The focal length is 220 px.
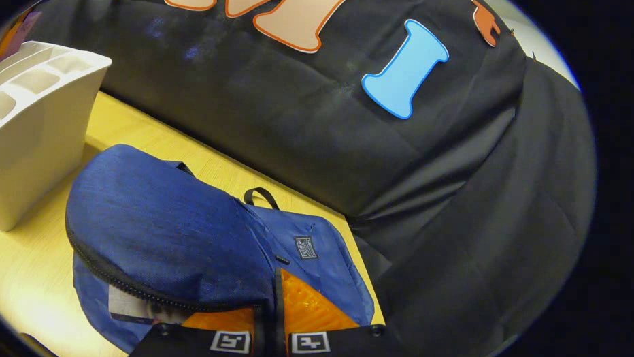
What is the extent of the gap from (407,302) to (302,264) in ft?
2.223

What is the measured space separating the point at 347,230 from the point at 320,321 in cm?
56.6

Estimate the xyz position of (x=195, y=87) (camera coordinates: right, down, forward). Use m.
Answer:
(-0.263, -0.238, 0.397)

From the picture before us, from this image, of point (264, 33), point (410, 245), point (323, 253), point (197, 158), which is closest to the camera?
point (323, 253)

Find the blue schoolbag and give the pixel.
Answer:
[177,229]

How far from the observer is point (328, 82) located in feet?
1.428

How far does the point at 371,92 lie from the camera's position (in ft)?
1.512

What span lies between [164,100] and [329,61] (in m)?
0.402

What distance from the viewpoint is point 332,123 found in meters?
0.495

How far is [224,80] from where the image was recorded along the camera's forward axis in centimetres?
39.9

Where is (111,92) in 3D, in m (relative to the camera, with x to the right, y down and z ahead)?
(-0.545, -0.283, 0.349)

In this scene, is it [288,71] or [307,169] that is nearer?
[288,71]

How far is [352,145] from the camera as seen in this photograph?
0.536 meters

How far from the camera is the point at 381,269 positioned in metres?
0.784

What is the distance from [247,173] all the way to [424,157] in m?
0.499

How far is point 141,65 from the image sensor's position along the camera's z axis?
329 millimetres

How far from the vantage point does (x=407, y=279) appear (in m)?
0.708

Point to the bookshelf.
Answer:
(26,127)

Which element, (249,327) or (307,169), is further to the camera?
(307,169)
